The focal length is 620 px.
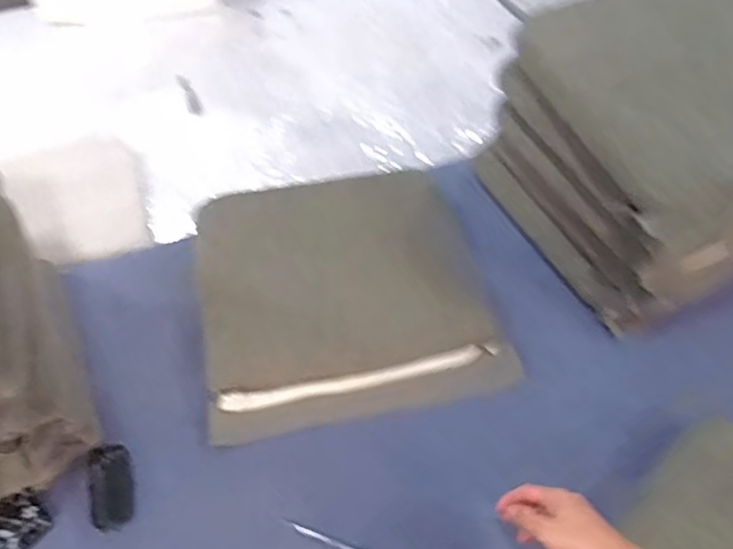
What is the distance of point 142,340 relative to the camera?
96.7 centimetres

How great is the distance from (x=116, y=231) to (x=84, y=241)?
0.066m

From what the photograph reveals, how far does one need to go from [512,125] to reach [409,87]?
0.665 meters

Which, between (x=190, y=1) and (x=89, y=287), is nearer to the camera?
(x=89, y=287)

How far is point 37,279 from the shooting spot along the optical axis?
2.822 ft

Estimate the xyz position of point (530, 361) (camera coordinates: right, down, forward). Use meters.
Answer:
(0.248, 0.133, 0.943)

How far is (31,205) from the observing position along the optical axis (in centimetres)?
120.9

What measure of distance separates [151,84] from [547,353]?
1192 millimetres

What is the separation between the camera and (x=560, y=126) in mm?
928

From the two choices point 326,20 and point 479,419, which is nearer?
point 479,419

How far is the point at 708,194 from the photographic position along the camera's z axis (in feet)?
2.632

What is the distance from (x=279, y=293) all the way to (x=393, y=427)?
25.1cm

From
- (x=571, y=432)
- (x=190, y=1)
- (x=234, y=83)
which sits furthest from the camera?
(x=190, y=1)

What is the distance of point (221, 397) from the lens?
88.5 centimetres

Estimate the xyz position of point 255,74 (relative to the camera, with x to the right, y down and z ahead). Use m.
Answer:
(-0.293, -0.523, 1.647)

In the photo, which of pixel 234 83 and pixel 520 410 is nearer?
pixel 520 410

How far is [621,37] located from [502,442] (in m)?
0.589

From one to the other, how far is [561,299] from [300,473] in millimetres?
509

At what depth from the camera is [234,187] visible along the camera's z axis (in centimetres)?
138.7

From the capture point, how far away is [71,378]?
33.20 inches

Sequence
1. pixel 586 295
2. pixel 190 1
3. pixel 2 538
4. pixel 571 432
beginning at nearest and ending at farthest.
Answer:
pixel 2 538
pixel 571 432
pixel 586 295
pixel 190 1

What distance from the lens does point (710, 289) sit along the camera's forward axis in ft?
3.559

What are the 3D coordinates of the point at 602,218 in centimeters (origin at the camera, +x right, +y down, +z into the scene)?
(34.1, -7.9, 91.7)
